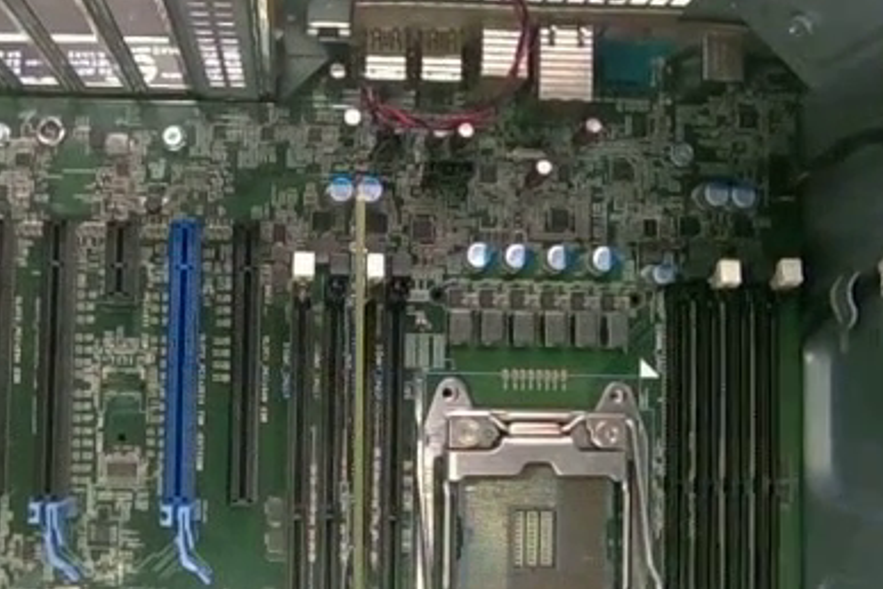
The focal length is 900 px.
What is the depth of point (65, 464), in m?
0.290
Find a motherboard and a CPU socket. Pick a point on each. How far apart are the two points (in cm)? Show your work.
Motherboard: at (211, 386), depth ≈ 29.4 cm
CPU socket: at (535, 567), depth ≈ 29.2 cm
Offset across the image ≈ 12.1 cm
Depth offset = 29.4 − 29.2 = 0.2 cm
Distance = √(offset across the image² + depth offset²) = √(12.1² + 0.2²) = 12.1 cm
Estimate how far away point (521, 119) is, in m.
0.300
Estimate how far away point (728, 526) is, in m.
0.294
